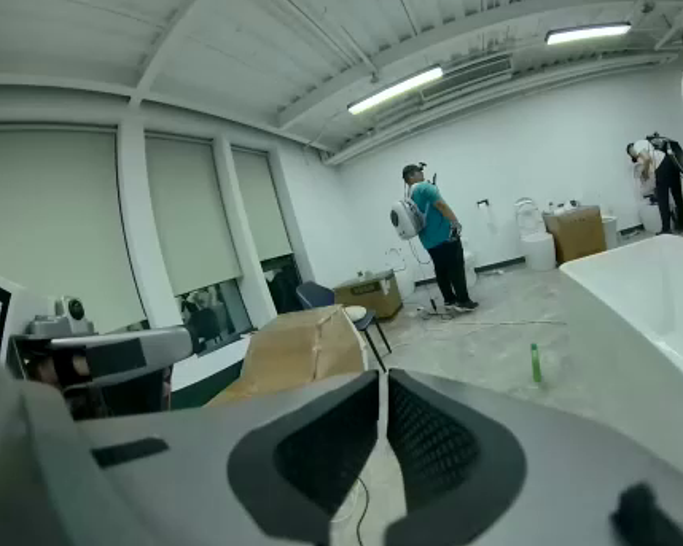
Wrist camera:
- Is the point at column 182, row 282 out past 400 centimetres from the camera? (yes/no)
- no
